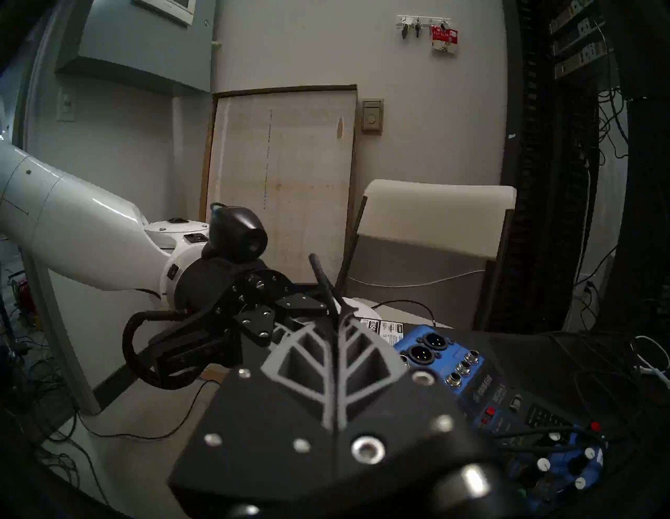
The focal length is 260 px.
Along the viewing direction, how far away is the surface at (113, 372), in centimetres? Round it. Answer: 88 cm.
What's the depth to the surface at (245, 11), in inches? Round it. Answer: 37 in.
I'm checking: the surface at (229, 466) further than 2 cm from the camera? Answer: Yes.
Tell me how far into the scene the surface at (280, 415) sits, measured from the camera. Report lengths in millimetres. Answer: 60 mm.
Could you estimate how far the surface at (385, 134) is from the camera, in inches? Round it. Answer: 40 in.
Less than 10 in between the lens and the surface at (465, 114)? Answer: No.
